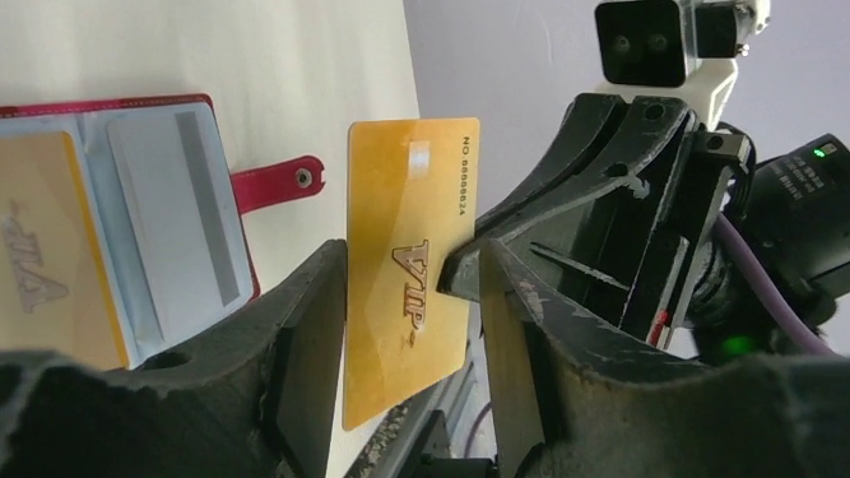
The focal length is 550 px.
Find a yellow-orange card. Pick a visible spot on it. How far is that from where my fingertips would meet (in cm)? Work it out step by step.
Where the fingertips would meet: at (413, 251), depth ≈ 14.9 cm
Yellow-orange card: at (413, 156), depth ≈ 15.4 cm
Ahead = object depth - fingertip depth = 15.4 - 14.9 = 0.5 cm
Right of the fingertips ≈ 0.0 cm
Down from the fingertips ≈ -2.6 cm
Distance = sqrt(ahead^2 + right^2 + down^2) = sqrt(0.5^2 + 0.0^2 + (-2.6)^2) = 2.6 cm
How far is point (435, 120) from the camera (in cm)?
15.9
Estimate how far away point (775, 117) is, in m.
0.630
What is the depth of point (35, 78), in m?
0.179
